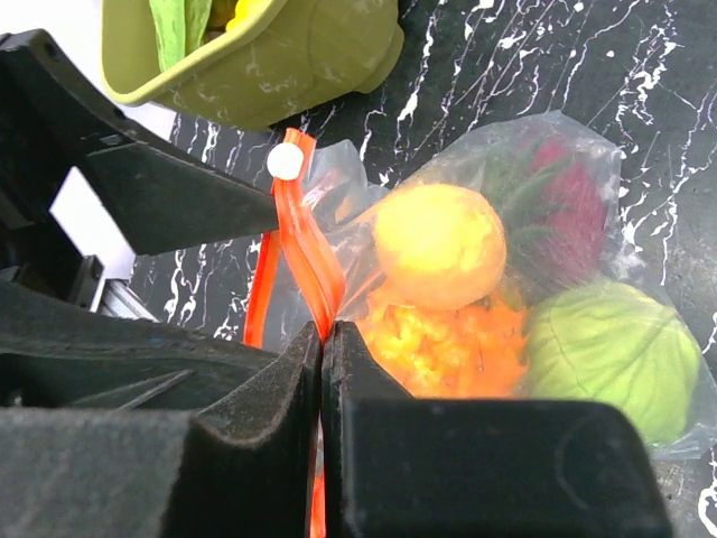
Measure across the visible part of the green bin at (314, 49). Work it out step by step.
True size ≈ 28.3 cm
Opposite edges: (102, 65), (393, 65)
Size in the image = 393 - 102 = 291 px
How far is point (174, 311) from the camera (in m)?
0.656
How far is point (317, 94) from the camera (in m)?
0.464
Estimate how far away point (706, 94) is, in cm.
31.6
